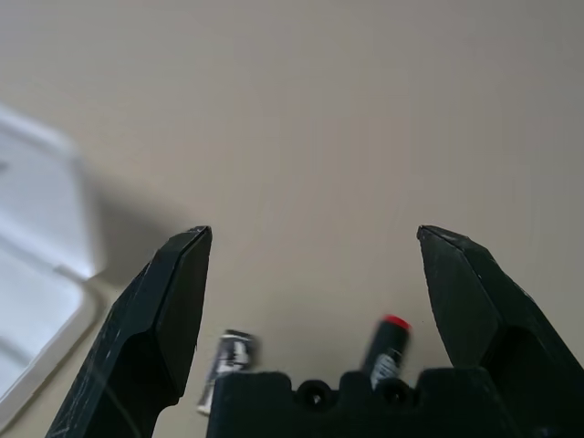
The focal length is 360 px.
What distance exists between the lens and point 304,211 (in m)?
0.252

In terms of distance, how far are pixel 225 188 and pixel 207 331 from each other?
0.104 metres

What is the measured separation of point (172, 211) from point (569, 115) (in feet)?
1.131

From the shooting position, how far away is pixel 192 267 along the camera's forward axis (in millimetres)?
103

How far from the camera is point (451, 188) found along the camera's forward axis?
265 millimetres

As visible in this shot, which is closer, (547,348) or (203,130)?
(547,348)

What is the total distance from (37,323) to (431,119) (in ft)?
1.044

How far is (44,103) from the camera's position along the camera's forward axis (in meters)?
0.313

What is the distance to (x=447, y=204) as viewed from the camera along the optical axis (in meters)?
0.256

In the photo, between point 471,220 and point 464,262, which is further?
point 471,220

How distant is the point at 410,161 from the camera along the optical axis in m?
0.279

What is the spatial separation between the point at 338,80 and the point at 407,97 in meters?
0.064

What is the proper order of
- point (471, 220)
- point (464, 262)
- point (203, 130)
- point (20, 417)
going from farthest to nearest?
1. point (203, 130)
2. point (471, 220)
3. point (20, 417)
4. point (464, 262)

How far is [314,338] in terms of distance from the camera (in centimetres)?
20.4

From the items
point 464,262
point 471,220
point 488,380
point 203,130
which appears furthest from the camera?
point 203,130

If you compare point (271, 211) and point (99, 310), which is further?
point (271, 211)

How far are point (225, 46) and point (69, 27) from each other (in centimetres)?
17.4

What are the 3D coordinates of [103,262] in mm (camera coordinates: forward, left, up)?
(229, 117, -28)

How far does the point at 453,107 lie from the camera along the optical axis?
315 millimetres

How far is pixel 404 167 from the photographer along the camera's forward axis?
0.903ft

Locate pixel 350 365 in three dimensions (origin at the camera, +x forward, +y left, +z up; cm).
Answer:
(19.6, -3.5, -8.1)

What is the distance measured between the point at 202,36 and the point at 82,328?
306 millimetres

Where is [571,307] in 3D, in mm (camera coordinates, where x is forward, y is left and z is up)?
(215, -172, -54)
